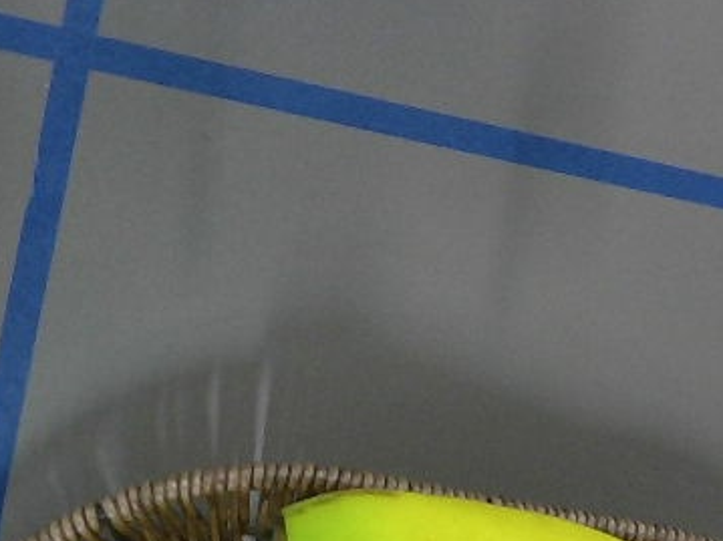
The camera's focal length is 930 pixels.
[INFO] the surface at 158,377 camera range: 271 millimeters.
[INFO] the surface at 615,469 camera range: 302 millimeters.
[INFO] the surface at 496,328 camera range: 292 millimeters.
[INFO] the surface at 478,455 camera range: 291 millimeters.
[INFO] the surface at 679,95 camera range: 300 millimeters.
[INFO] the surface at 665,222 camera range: 302 millimeters.
